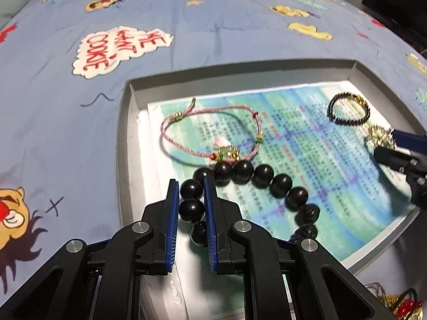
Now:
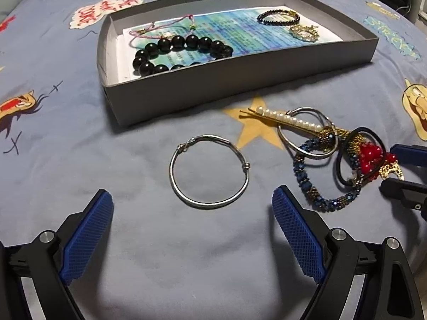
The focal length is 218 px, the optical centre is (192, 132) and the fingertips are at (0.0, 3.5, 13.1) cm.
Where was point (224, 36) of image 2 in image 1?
[296, 152]
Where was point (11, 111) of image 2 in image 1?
out of view
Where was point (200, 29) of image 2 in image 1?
[261, 129]
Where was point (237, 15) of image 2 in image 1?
[302, 98]
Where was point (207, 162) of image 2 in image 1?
out of view
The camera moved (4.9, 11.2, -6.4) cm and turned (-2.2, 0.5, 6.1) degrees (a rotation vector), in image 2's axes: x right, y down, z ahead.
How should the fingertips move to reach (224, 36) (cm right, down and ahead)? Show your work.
Same point in image 1: (296, 152)
Lens distortion: too large to triangulate
Depth: about 23.3 cm
Right of the camera: about 3.7 cm
Down from the camera: about -11.1 cm
From the fingertips = (right, down, depth) - fingertips = (3.7, -11.1, 23.3) - (0.0, 3.5, 13.1) = (3.7, -14.6, 10.2) cm
If I closed now, would that point be between the fingertips? no
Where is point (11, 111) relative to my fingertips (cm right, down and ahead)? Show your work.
Same point in image 1: out of view, so can't triangulate
Depth: about 16.8 cm
Right of the camera: about -18.9 cm
Down from the camera: about -2.2 cm
From the fingertips = (right, down, depth) - fingertips = (-18.9, -2.2, 16.8) - (0.0, 3.5, 13.1) = (-18.9, -5.7, 3.7) cm
If I closed now, would that point be between the fingertips? no
